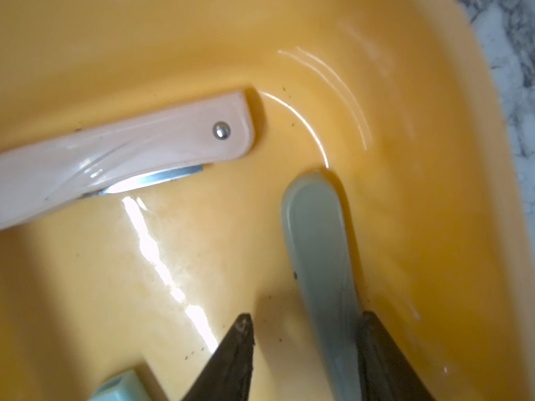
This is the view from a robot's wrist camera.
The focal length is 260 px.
gripper move to the grey-green knife located at (317,247) (L/R, U/D, F/B) = right 0.007 m, up 0.023 m, forward 0.014 m
finger-to-pink knife located at (103,158) gap = 0.088 m
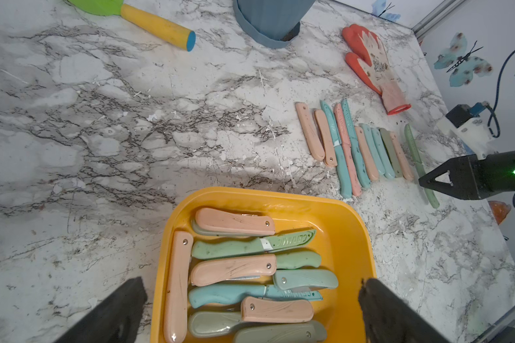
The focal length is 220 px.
finger-to-yellow box located at (346,231) gap = 0.229 m
